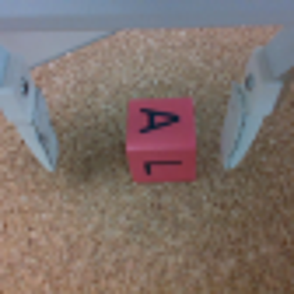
need width of the pink block
[cm] Roughly is fine. Answer in a sentence. Edge to edge, the pink block spans 3 centimetres.
